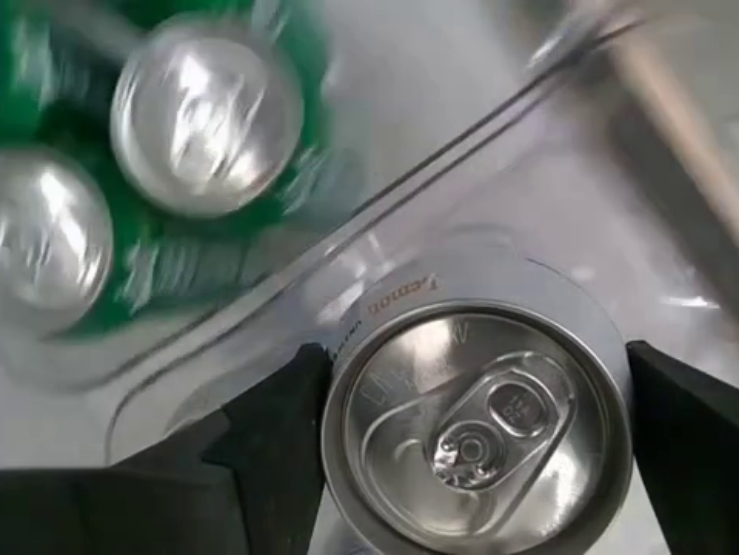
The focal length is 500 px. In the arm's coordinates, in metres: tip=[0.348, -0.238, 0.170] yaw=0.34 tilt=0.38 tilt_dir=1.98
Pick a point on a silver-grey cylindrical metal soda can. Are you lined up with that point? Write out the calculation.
Silver-grey cylindrical metal soda can: at (473, 421)
Spot straight below the gripper: (477, 364)
Gap right in the picture ≈ -0.001 m
Gap up in the picture ≈ -0.009 m
Picture right, in the arm's axes = (cos(yaw), sin(yaw)) = (cos(0.34), sin(0.34)) = (0.943, 0.333)
Picture up, in the arm's axes = (-sin(yaw), cos(yaw)) = (-0.333, 0.943)
Move = gap right * picture right + gap up * picture up = -0.001 * (0.943, 0.333) + (-0.009) * (-0.333, 0.943) = (0.002, -0.009) m
Target = tip + move = (0.348, -0.238) + (0.002, -0.009) = (0.350, -0.247) m
Distance to move = sqrt(0.002^2 + (-0.009)^2) = 0.009 m
Lined up (within 0.02 m)? 0.009 < 0.02, so yes
